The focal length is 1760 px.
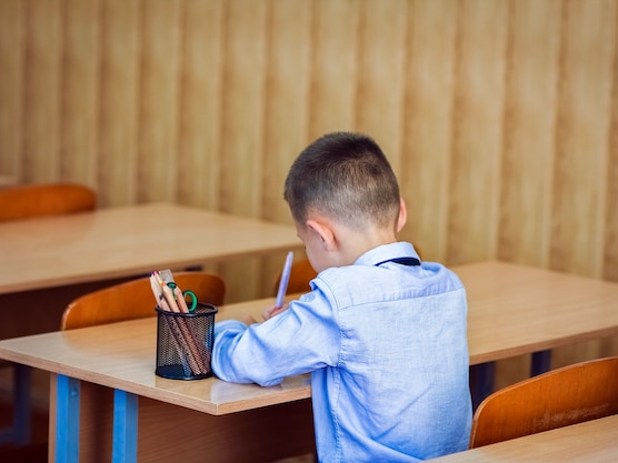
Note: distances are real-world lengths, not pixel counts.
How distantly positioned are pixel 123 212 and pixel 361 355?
311cm

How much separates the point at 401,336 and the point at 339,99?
9.77ft

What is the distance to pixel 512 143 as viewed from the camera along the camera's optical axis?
216 inches

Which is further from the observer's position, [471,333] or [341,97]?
[341,97]

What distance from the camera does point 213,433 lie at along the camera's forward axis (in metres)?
3.89

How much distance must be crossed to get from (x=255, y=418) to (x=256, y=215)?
2.56 meters

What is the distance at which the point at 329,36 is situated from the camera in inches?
241

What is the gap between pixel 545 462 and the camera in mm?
2721

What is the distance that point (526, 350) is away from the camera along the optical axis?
3809 mm

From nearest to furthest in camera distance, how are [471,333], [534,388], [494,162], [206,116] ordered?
[534,388], [471,333], [494,162], [206,116]

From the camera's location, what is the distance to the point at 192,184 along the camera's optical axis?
22.4 ft

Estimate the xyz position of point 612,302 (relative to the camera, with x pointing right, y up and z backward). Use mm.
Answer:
(778, -182, -4507)

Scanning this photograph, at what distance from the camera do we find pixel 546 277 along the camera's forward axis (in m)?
5.01

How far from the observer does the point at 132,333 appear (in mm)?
3749

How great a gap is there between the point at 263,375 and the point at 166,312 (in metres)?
0.21

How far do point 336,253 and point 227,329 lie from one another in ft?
0.83

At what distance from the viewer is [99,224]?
227 inches

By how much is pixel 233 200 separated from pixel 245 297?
366mm

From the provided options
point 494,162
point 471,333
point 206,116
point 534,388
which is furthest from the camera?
point 206,116

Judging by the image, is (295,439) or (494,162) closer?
(295,439)

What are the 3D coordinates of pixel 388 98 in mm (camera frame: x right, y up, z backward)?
(266, 446, -5897)

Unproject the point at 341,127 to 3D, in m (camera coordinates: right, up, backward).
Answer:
(0.11, 0.36, -6.10)

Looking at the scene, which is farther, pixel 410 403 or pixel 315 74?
pixel 315 74
